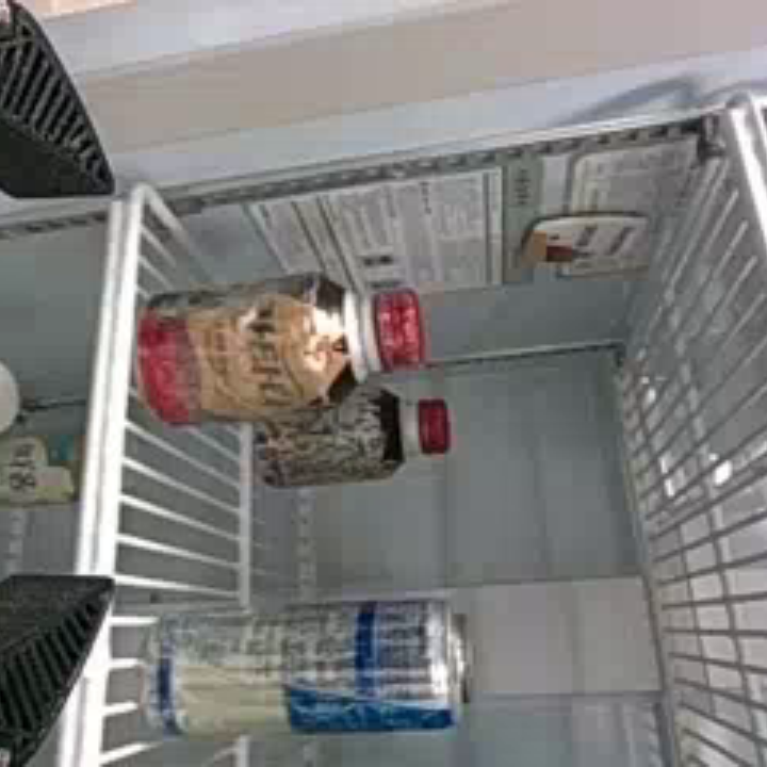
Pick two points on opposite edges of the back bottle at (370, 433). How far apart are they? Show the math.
True span: about 12.7 cm
Endpoints: (258, 445), (448, 426)
Span in the image = sqrt((448 - 258)^2 + (445 - 426)^2) = 191 px
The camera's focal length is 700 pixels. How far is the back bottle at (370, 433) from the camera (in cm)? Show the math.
Distance = focal length * true span / span in the image = 700 * 12.7 / 191 = 46.5 cm
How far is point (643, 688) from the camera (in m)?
0.515
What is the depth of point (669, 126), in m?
0.333
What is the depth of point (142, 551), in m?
0.341
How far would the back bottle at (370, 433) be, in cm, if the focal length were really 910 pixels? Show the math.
Distance = focal length * true span / span in the image = 910 * 12.7 / 191 = 60.5 cm
